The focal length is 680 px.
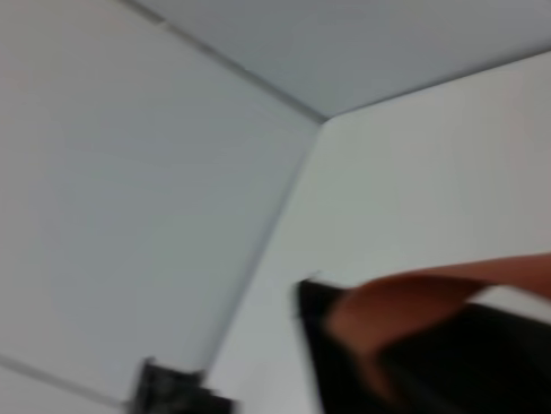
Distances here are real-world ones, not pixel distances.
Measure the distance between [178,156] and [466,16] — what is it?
14.57 inches

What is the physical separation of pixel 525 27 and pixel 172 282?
18.51 inches

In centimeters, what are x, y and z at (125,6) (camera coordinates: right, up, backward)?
(-16.8, 22.6, -76.4)

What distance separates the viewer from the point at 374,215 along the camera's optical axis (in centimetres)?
67.8

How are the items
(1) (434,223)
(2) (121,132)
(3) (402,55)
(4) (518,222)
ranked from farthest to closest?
(2) (121,132) → (3) (402,55) → (1) (434,223) → (4) (518,222)

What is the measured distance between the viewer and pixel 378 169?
71.7 cm

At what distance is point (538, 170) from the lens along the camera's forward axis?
511mm

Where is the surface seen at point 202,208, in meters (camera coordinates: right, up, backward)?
(-0.088, -0.002, -0.825)

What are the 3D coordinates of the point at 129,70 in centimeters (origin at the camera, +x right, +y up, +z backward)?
(-16.7, 15.5, -77.4)

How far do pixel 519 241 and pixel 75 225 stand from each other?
0.475 meters

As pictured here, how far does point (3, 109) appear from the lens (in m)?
0.718

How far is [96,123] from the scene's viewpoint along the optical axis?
761mm

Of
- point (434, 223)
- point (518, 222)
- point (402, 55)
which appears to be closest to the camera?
point (518, 222)

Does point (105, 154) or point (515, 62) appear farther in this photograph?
point (105, 154)

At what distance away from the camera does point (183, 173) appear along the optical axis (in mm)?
811

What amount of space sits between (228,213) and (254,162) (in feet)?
0.237

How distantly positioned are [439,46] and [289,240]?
0.966ft

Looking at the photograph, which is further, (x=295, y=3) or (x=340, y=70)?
(x=340, y=70)

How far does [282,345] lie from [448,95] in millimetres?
301

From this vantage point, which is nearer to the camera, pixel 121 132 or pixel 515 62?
pixel 515 62

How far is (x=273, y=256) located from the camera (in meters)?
0.838

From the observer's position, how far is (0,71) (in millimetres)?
715

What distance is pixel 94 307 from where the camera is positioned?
76.7cm
